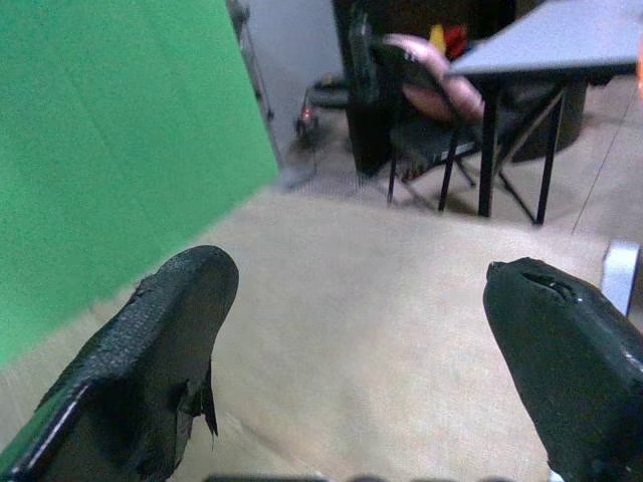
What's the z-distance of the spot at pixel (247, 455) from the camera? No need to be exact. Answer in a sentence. The camera is separated from the spot at pixel (247, 455) by 21 centimeters.
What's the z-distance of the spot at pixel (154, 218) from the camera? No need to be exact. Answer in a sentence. The camera is separated from the spot at pixel (154, 218) by 38 centimeters.
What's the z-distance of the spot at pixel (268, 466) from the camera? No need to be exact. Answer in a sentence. The camera is separated from the spot at pixel (268, 466) by 20 centimeters.
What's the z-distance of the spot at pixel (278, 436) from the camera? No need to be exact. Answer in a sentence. The camera is separated from the spot at pixel (278, 436) by 21 centimeters.
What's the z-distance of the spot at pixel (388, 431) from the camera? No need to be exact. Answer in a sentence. The camera is separated from the spot at pixel (388, 431) by 20 centimeters.
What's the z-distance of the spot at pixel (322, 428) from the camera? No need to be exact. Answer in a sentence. The camera is separated from the spot at pixel (322, 428) by 21 centimeters.
